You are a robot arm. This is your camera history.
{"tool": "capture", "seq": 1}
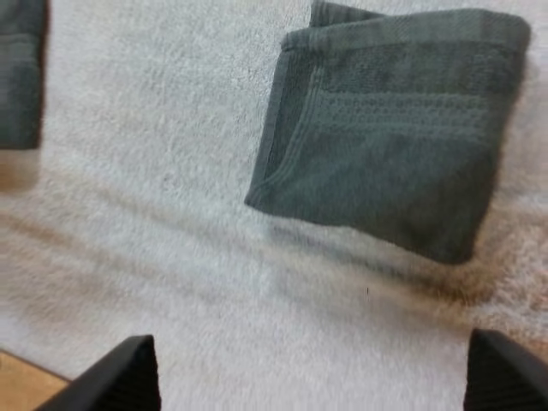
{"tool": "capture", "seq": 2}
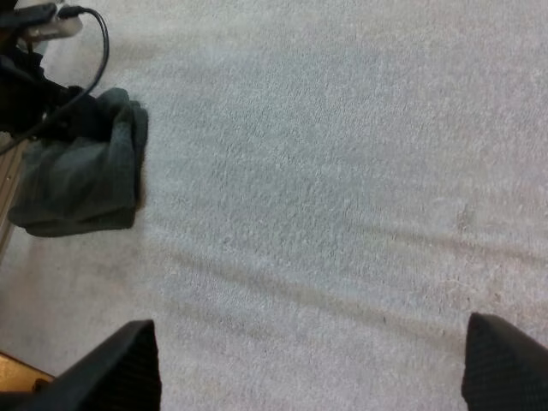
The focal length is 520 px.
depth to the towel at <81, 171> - 0.57 m
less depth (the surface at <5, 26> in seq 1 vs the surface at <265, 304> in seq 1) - The surface at <265, 304> in seq 1
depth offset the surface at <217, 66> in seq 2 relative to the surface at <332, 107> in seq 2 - 0.08 m
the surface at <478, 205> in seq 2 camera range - 0.38 m
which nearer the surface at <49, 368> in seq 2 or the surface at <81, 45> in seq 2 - The surface at <49, 368> in seq 2
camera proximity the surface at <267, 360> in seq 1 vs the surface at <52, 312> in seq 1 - The surface at <267, 360> in seq 1
